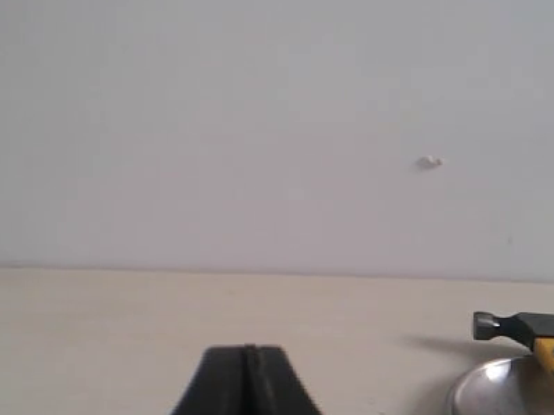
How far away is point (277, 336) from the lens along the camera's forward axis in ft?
1.95

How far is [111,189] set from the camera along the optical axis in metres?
0.67

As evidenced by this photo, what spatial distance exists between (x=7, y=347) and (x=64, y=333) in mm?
47

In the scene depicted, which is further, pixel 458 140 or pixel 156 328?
pixel 458 140

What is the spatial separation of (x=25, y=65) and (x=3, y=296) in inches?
8.66

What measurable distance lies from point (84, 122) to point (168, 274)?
17.7cm

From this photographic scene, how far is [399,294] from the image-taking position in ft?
2.23

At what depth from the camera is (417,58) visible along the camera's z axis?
2.079ft

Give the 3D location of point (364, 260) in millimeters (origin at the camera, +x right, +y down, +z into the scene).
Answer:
(90, 54, 708)

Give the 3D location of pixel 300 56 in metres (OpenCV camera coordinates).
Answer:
(0.021, -0.139, 0.630)

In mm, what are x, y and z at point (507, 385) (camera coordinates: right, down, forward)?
(171, 132, 521)

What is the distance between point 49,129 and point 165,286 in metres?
0.19

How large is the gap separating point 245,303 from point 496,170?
0.900 feet

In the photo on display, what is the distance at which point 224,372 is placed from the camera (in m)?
0.10

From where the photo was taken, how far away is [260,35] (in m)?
0.62

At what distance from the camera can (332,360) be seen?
562mm

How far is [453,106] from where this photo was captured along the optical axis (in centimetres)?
65.1

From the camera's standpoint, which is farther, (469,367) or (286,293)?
(286,293)

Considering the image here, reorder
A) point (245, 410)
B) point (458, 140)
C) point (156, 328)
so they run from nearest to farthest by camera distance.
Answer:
point (245, 410) → point (156, 328) → point (458, 140)

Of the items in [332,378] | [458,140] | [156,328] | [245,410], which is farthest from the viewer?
[458,140]

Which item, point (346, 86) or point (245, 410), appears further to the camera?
point (346, 86)

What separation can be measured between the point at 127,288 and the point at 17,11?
277 millimetres

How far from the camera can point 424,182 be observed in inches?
26.69
